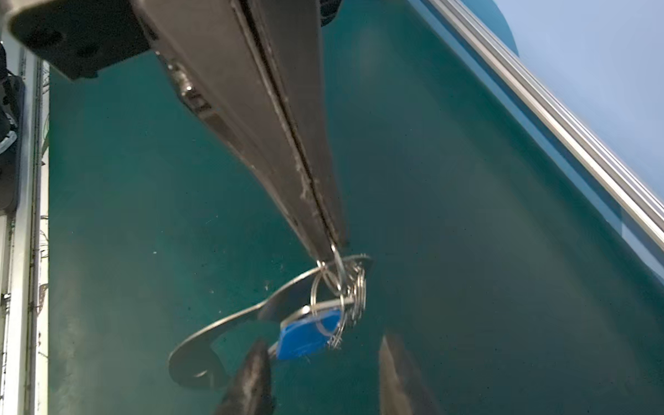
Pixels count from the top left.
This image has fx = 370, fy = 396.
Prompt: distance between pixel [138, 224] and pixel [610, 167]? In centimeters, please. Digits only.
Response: 60.7

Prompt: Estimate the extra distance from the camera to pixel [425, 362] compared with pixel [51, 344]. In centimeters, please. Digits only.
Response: 7.3

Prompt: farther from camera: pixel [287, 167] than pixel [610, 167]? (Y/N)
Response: N

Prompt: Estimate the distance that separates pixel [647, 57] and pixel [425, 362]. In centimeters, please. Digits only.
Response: 46.8

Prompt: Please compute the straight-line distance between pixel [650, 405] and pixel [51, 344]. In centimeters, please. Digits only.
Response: 60.5

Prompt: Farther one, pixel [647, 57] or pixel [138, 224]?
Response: pixel [647, 57]

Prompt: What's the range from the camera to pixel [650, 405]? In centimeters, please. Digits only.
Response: 45.3

